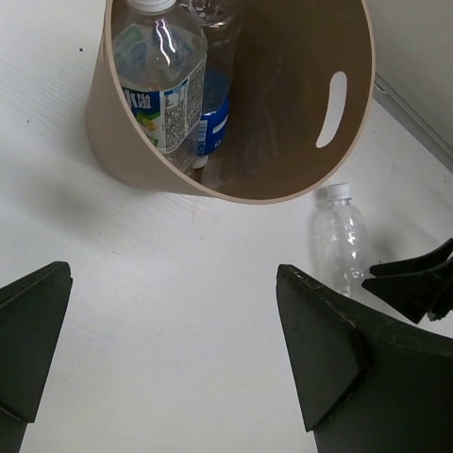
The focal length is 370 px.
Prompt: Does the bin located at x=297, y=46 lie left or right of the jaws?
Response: Right.

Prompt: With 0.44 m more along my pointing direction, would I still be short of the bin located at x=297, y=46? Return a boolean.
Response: False

